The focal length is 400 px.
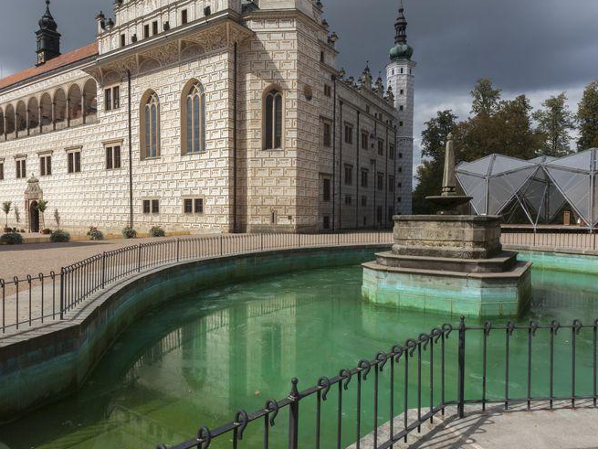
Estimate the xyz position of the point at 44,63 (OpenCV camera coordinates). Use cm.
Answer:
(-2497, -1575, 3572)

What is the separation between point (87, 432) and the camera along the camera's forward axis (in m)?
4.56

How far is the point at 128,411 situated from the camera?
5097 mm

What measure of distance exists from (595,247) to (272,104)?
1587cm

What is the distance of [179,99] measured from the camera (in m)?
22.4

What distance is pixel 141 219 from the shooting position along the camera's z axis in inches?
960

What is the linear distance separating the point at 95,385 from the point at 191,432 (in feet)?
6.60

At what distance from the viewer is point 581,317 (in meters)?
9.70

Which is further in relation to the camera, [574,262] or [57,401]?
[574,262]

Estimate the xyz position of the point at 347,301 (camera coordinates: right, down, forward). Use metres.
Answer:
(1.24, 2.00, 10.87)

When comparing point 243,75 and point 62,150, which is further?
point 62,150

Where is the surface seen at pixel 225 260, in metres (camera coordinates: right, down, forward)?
(-2.41, 1.10, 12.59)

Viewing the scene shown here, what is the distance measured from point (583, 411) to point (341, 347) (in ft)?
14.1

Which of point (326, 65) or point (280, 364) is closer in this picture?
point (280, 364)

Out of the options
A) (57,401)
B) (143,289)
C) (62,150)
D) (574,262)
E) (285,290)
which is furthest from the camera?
(62,150)

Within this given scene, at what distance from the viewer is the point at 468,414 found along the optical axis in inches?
146

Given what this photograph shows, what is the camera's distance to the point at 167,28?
22.3m

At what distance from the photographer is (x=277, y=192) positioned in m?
21.5

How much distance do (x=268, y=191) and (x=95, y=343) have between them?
15810 millimetres

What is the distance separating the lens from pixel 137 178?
2442 centimetres

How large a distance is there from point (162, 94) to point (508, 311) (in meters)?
21.3

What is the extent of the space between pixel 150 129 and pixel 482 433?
2450cm

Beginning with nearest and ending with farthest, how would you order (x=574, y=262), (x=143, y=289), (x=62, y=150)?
(x=143, y=289)
(x=574, y=262)
(x=62, y=150)
